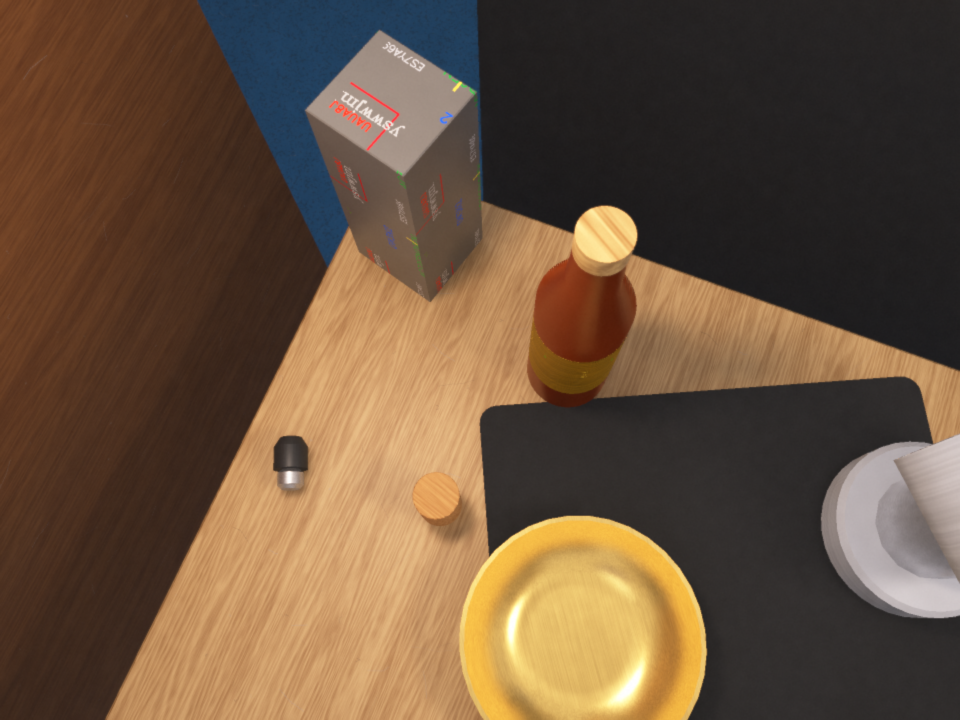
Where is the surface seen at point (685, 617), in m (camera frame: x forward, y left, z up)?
(0.541, -0.135, -0.169)

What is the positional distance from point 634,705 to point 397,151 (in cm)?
38.2

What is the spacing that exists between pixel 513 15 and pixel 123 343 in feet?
1.567

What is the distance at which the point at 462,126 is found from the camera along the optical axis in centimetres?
48.2

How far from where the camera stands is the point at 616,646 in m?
0.558

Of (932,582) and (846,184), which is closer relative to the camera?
(932,582)

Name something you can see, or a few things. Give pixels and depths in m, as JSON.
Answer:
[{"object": "bowl", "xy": [582, 627], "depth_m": 0.562}, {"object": "plug", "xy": [290, 462], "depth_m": 0.581}]

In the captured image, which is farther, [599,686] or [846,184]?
[846,184]

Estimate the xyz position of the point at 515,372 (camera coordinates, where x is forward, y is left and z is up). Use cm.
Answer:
(62.2, -2.7, -0.9)

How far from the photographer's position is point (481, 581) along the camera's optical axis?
0.544 meters

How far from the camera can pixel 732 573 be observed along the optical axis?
574 mm

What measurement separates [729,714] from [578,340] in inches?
11.04

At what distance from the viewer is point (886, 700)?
21.61 inches

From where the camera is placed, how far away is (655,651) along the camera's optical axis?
552 millimetres

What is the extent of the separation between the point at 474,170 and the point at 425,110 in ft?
0.277

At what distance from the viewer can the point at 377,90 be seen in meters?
0.470

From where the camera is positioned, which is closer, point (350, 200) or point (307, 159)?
point (350, 200)

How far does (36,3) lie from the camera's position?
44.3 cm
